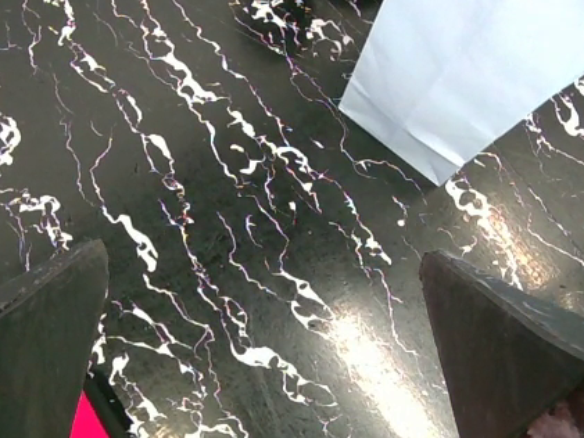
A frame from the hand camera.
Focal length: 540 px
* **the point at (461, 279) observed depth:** 124 mm
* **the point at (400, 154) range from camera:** 463 mm
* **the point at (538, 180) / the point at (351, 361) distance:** 227 mm
